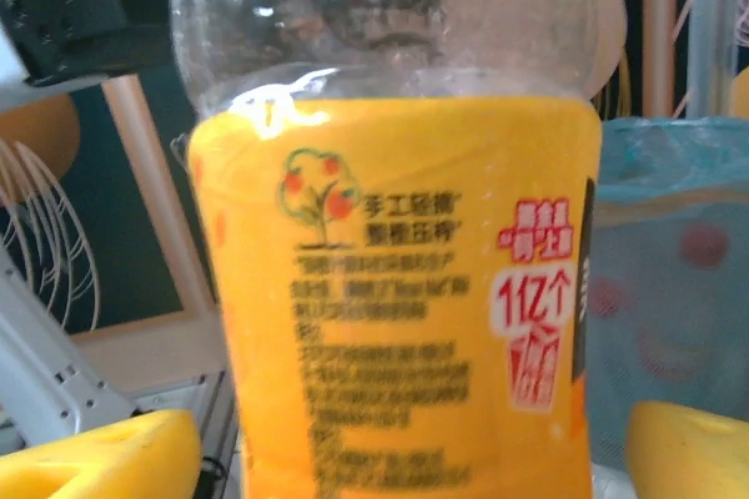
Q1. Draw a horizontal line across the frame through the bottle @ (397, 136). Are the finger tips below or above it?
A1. below

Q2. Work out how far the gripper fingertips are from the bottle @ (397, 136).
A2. 0.059 m

